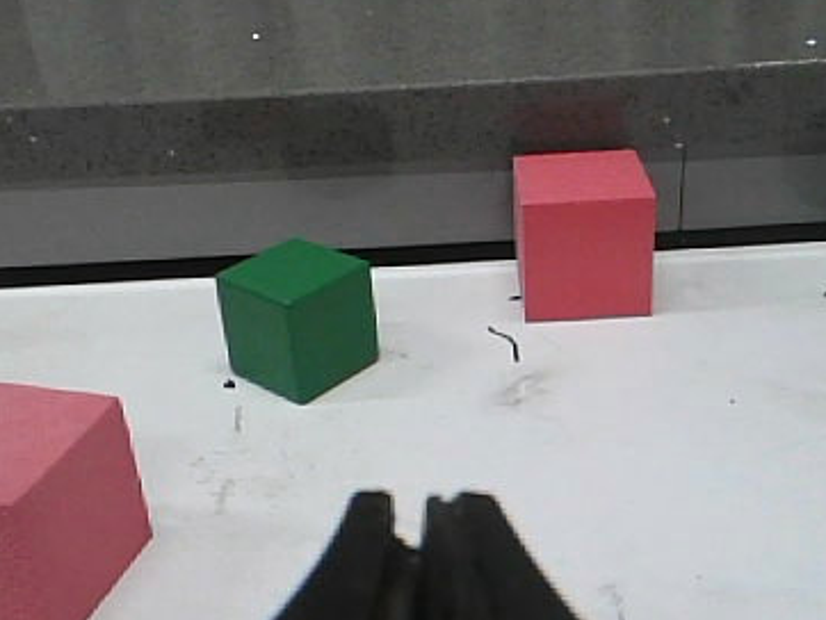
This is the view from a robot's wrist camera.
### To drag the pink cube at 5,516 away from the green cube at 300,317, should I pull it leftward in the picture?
yes

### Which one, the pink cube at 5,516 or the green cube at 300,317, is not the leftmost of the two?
the green cube

